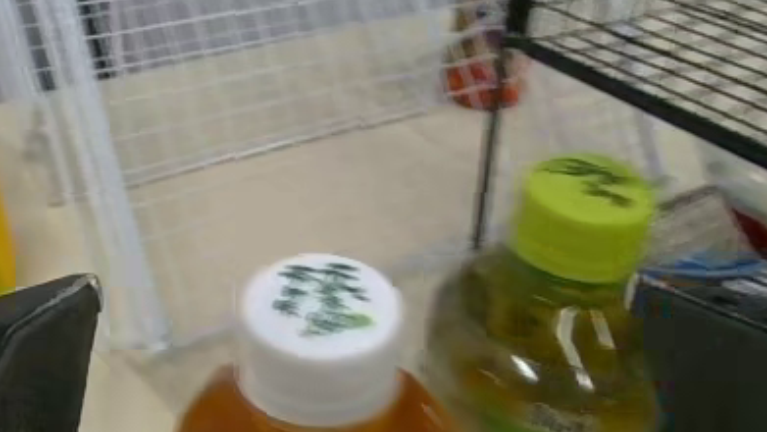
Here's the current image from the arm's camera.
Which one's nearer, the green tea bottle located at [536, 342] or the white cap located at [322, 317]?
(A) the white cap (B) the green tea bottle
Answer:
A
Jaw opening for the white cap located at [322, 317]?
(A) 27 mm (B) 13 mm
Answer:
A
